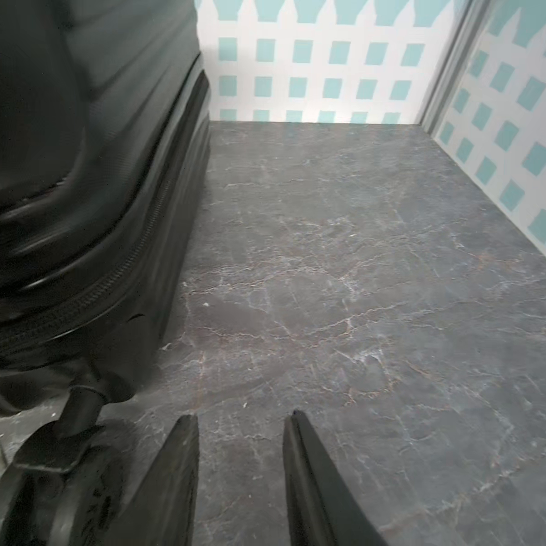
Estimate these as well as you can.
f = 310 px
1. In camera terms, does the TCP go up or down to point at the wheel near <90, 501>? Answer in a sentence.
Head down to aim at the wheel near <90, 501>.
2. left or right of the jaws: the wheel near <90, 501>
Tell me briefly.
Left, judging by the image.
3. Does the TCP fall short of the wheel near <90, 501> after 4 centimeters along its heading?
nope
